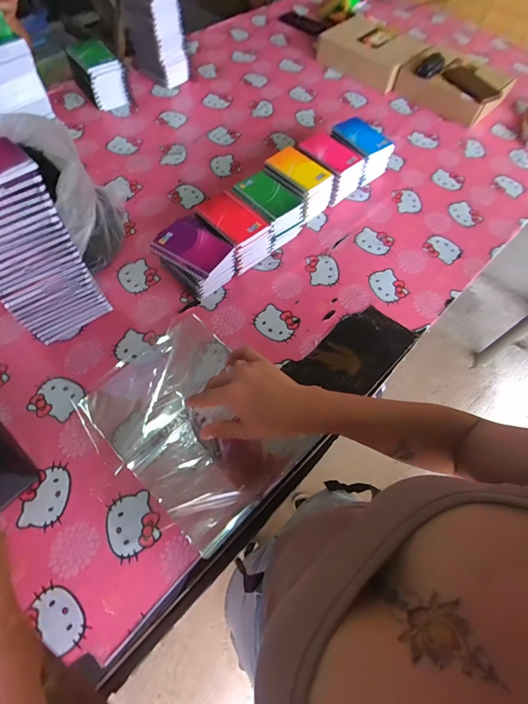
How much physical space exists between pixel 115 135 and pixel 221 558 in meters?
1.060

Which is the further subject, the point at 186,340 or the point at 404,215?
the point at 404,215

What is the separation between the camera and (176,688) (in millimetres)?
1123

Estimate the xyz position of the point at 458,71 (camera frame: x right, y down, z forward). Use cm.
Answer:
(64.7, -93.3, 117.1)

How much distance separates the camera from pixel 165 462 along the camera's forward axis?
1.845 ft

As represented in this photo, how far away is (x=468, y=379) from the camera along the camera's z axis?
5.889 feet

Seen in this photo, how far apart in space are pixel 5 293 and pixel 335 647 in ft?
1.959

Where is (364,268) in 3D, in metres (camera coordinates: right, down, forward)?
(0.223, -0.185, 0.783)

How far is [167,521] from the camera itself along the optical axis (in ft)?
1.703

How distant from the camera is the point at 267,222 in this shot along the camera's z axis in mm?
702

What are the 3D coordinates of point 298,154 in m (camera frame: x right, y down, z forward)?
(0.078, -0.449, 0.801)

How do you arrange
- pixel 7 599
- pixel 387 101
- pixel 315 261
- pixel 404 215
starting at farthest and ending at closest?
pixel 387 101 → pixel 404 215 → pixel 315 261 → pixel 7 599

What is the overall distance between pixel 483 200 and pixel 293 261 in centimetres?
65.3

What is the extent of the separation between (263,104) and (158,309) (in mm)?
775

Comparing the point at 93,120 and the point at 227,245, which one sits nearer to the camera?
the point at 227,245

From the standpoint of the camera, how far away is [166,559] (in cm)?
49.6

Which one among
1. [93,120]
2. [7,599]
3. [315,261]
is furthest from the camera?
[93,120]

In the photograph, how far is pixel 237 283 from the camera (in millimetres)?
730

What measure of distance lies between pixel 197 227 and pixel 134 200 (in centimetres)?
26.6

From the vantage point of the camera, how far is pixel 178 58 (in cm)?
101.4

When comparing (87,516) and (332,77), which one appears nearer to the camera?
(87,516)

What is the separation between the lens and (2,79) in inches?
32.60

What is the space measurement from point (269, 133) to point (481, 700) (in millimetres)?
1174
